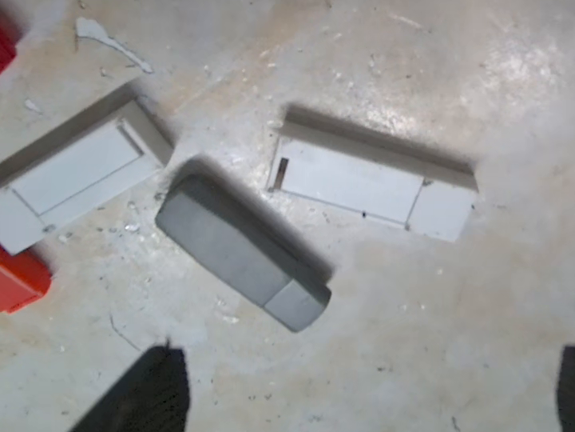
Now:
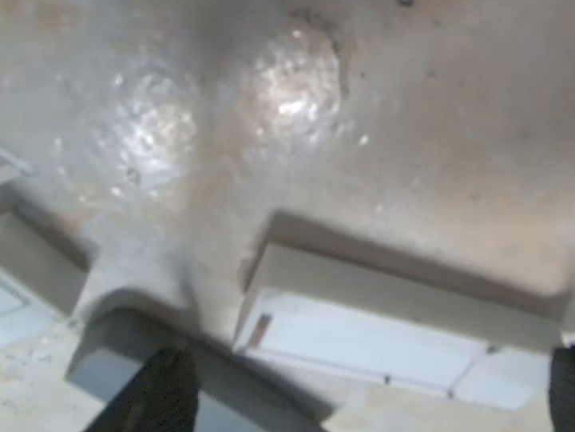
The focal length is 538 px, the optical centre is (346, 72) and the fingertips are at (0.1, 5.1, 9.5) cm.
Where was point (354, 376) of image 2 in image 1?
[342, 212]
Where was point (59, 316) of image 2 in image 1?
[157, 171]
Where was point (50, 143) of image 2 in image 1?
[163, 50]
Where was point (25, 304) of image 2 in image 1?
[141, 155]
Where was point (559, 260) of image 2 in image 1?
[467, 126]
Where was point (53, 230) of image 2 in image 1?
[156, 114]
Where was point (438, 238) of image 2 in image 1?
[390, 109]
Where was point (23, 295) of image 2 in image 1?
[140, 147]
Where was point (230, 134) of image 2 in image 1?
[265, 39]
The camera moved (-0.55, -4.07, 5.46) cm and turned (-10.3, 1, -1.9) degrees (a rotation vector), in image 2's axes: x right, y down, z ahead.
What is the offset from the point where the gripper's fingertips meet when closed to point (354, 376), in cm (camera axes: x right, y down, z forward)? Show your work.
Match in image 1: (342, 212)
Lens distortion: small
Corrected for the turn = (342, 212) rotated by (10.3, -1, 1.9) degrees = (330, 112)
Parallax in y = 112 - 376 = -264 px
Pixels from centre = 112 - 72 = 40 px
Depth = (focal length * move down - pixels from centre * move ahead) / parallax = (538 * (-4.07) - 40 * 5.46) / (-264) = (-2189.66 - 218.4) / (-264) = -2408.06 / (-264) = 9.1 cm
Right of the camera: about 0.1 cm
Down from the camera: about 4.8 cm
Offset = (right, down, depth) - fingertips = (0.1, 4.8, 9.1) - (0.1, 5.1, 9.5) = (0.0, -0.3, -0.4) cm
Between the fingers? yes
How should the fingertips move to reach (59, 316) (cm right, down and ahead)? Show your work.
Match in image 1: (157, 171)
Lens distortion: small
Corrected for the turn = (157, 171) rotated by (10.3, -1, 1.9) degrees = (148, 67)
Parallax in y = 67 - 316 = -249 px
Pixels from centre = 67 - 72 = -5 px
Depth = (focal length * move down - pixels from centre * move ahead) / parallax = (538 * (-4.07) - (-5) * 5.46) / (-249) = (-2189.66 - (-27.3)) / (-249) = -2162.36 / (-249) = 8.7 cm
Right of the camera: about -4.6 cm
Down from the camera: about 3.7 cm
Offset = (right, down, depth) - fingertips = (-4.6, 3.7, 8.7) - (0.1, 5.1, 9.5) = (-4.7, -1.4, -0.8) cm
Between the fingers? maybe
